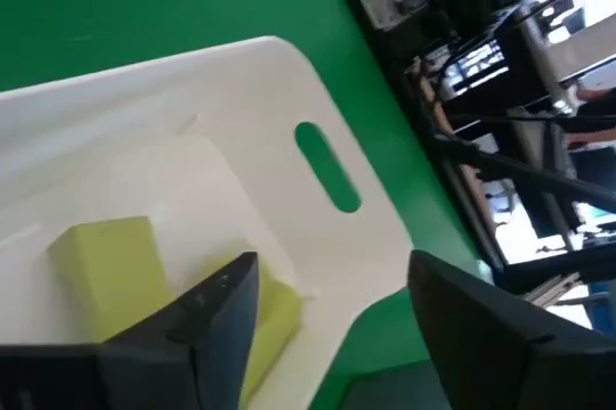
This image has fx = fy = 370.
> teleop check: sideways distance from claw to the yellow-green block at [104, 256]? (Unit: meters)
Left by 0.078 m
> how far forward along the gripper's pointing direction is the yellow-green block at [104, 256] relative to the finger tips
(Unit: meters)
0.020 m
